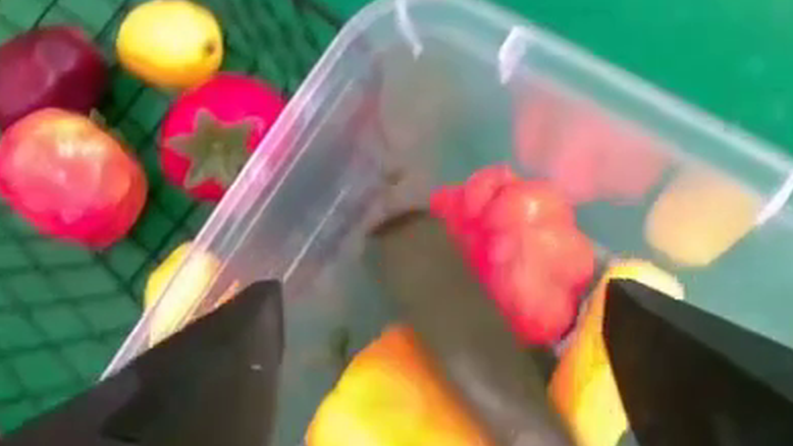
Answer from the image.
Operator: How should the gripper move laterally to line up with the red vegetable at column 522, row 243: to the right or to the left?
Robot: right
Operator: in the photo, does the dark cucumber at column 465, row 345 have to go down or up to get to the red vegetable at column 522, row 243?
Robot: up
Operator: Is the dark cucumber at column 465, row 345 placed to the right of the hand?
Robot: yes
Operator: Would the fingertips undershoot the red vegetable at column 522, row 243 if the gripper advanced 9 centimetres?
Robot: yes
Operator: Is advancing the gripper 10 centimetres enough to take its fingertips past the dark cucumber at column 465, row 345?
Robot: yes
